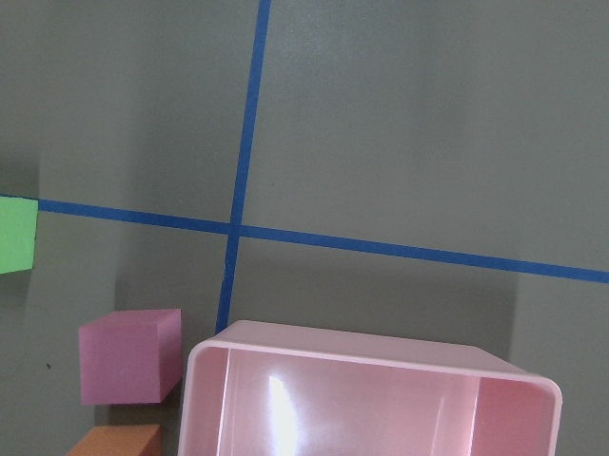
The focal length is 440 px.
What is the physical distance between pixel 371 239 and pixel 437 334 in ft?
0.341

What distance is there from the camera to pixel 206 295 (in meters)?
0.392

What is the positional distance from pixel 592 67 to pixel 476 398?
0.313 meters

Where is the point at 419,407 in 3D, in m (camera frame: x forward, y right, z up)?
(0.393, 0.102, -0.162)

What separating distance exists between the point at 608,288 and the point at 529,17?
253mm

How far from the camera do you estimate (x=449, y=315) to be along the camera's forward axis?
1.291 ft

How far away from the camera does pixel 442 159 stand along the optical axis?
1.279 feet

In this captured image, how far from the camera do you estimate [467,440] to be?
39.4 centimetres

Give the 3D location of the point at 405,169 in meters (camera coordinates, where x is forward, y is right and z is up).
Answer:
(0.390, 0.090, 0.051)

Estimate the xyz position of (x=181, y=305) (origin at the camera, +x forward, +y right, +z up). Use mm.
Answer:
(392, -110, -71)

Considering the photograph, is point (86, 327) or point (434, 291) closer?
point (86, 327)

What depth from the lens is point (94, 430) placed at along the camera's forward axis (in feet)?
1.240

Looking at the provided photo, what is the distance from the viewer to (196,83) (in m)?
0.387

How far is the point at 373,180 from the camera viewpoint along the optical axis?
0.390 m

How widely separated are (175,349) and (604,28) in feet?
1.543

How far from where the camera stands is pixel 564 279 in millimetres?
393

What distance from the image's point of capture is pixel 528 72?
1.274 feet

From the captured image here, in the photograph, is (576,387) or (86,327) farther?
(576,387)

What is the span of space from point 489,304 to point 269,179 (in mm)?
227

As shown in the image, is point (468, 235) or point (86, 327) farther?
point (468, 235)

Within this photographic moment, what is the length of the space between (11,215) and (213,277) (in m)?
0.170
